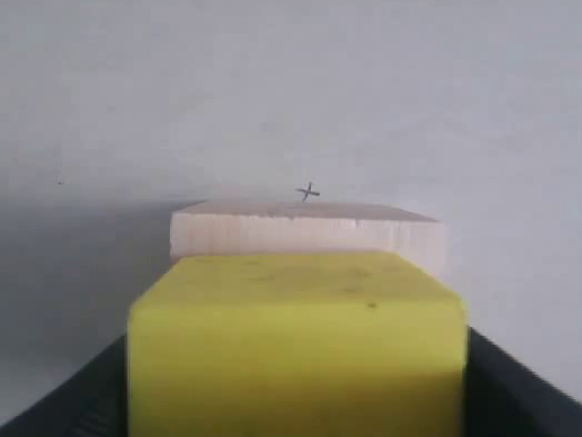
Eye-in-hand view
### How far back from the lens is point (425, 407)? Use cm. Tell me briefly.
Roughly 9.5cm from the viewpoint.

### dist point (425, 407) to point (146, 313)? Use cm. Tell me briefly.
Estimated: 5.1cm.

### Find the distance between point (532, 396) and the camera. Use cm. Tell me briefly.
Close to 8.6cm.

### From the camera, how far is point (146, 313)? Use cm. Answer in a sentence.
It's roughly 9.1cm from the lens.

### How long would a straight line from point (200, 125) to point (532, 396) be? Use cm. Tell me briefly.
Around 17.6cm, point to point.

